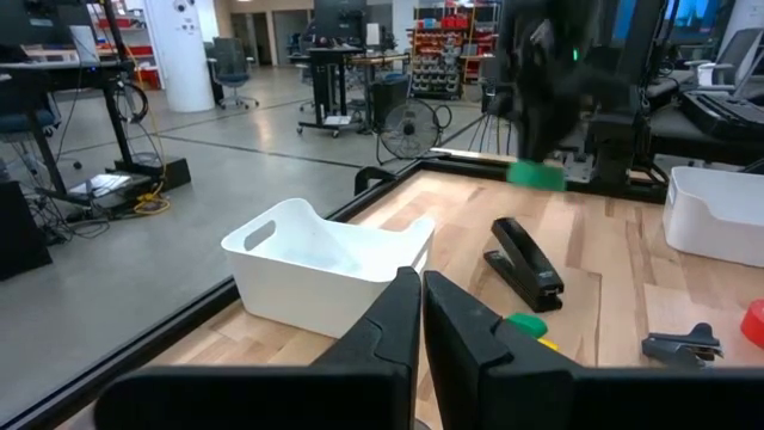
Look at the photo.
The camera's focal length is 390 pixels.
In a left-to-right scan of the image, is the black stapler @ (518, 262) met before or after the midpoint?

After.

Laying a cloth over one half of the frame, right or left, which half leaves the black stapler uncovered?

Left.

